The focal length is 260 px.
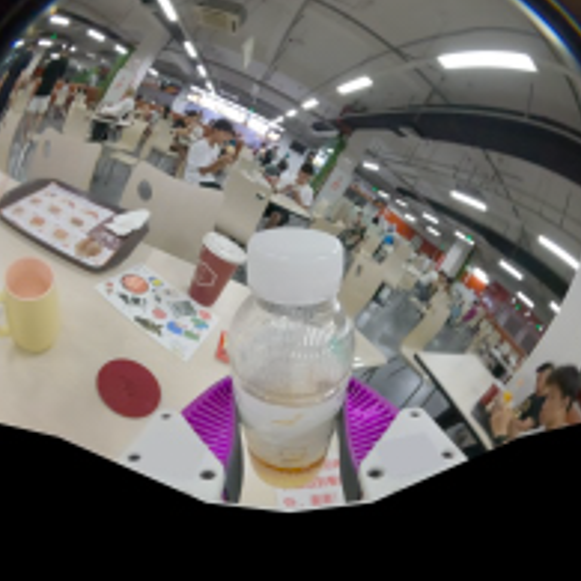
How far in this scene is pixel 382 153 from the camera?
644.1cm

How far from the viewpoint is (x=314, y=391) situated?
0.093m

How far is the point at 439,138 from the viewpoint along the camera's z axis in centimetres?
333.9

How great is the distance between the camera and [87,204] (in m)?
0.507

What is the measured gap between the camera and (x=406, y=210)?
25.215ft

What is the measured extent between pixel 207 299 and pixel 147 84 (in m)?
7.942

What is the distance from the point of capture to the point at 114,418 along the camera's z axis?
22.2 centimetres

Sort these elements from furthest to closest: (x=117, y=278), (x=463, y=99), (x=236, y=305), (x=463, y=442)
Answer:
(x=463, y=99)
(x=463, y=442)
(x=236, y=305)
(x=117, y=278)

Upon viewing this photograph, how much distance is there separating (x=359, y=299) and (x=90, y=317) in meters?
1.505

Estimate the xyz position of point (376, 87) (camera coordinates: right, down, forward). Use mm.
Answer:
(1742, -3996, 3773)

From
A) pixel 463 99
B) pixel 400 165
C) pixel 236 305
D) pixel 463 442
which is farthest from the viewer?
pixel 400 165

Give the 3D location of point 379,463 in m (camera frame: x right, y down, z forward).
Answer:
(0.029, 0.058, 0.068)

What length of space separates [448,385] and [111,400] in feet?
3.490

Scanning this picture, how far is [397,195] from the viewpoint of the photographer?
24.789 ft

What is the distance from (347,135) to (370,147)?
0.835 metres

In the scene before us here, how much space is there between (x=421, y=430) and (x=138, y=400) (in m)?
0.314

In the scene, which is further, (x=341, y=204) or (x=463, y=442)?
(x=341, y=204)

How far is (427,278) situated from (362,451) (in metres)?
6.146

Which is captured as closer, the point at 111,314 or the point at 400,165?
the point at 111,314

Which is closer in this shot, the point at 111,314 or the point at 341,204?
the point at 111,314

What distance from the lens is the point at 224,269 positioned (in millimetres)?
469

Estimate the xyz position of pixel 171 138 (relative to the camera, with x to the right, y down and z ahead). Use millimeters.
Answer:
(-1861, -2334, 3226)

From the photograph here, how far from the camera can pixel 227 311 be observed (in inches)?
21.35
